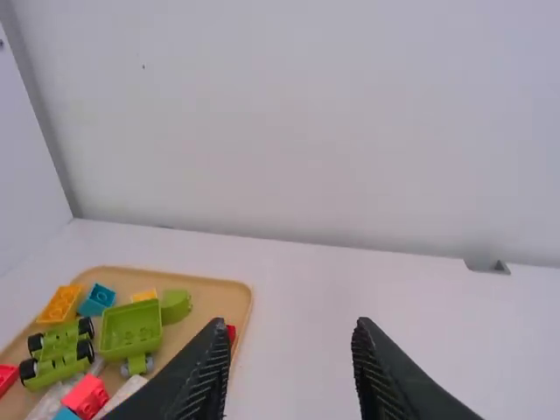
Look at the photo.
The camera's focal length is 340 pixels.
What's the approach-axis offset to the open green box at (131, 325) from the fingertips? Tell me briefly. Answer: The open green box at (131, 325): 9.2 inches.
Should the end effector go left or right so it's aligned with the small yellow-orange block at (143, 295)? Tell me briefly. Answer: Left, no doubt.
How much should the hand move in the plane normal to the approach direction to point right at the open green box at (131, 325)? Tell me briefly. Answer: Move the gripper 7.4 inches left and 8.9 inches down.
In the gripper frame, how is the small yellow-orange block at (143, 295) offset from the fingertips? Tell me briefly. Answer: It's 7.6 inches left, 8.9 inches down and 11.4 inches forward.
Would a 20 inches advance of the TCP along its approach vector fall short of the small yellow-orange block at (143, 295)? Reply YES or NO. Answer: NO
